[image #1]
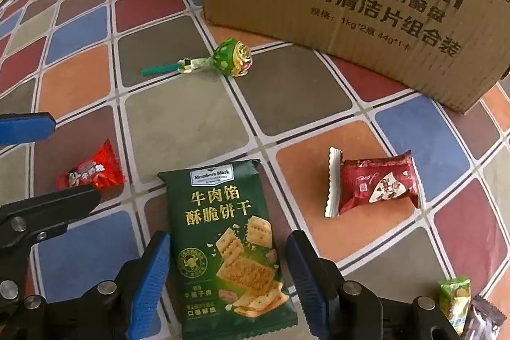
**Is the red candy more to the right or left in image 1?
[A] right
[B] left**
[B] left

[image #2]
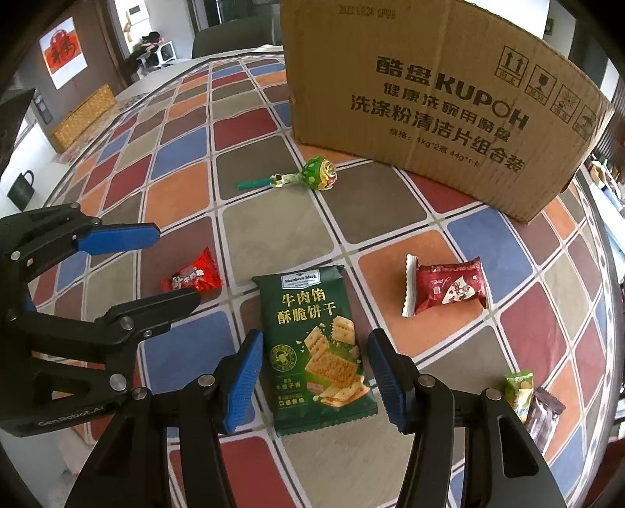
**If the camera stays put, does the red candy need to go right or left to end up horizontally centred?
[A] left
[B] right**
[B] right

